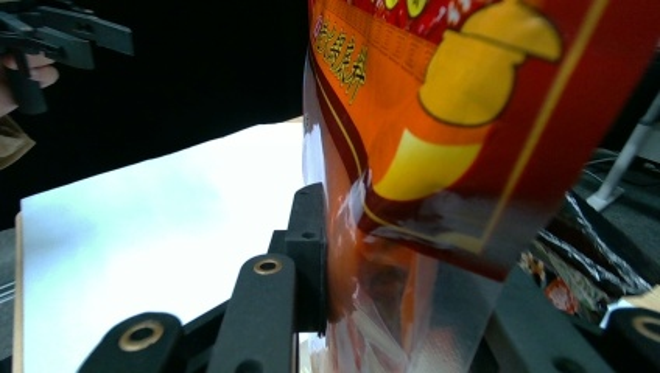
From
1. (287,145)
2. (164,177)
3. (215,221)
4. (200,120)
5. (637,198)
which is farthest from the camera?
(637,198)

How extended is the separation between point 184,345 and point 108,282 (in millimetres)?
393

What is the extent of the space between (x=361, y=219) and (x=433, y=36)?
0.03 meters

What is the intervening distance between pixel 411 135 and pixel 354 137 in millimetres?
29

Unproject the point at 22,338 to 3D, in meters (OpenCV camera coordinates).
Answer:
(-0.296, 0.147, 0.325)

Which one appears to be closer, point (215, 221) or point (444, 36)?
point (444, 36)

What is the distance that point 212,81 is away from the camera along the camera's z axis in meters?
1.13

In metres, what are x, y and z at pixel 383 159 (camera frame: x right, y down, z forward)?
(0.009, -0.004, 0.056)

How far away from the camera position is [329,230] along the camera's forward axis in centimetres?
8.5

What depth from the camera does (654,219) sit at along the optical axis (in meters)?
1.40

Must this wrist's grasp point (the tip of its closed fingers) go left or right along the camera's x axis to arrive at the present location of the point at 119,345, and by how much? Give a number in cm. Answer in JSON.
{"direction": "left", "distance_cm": 4.4}

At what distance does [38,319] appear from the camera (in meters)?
0.34

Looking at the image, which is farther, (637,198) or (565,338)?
(637,198)

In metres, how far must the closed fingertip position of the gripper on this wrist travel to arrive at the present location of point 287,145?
0.52

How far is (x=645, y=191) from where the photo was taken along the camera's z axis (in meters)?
1.55

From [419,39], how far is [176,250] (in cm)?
42.6

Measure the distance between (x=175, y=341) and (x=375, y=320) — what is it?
3.8 centimetres

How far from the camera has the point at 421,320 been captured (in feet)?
0.20

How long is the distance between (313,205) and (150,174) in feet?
1.73

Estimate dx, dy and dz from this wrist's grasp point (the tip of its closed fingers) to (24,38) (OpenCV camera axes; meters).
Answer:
(-0.263, -0.130, 0.168)

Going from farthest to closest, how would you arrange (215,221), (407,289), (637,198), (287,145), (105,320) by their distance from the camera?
(637,198)
(287,145)
(215,221)
(105,320)
(407,289)

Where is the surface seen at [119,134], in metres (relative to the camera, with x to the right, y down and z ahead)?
(-0.602, -0.149, 0.962)

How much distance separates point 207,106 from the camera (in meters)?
1.15

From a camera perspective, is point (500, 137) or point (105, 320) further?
point (105, 320)

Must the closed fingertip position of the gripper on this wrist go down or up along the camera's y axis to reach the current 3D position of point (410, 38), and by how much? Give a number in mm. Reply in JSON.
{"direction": "up", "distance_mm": 31}

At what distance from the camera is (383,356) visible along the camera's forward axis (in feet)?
0.23

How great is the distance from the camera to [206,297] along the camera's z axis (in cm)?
35.9
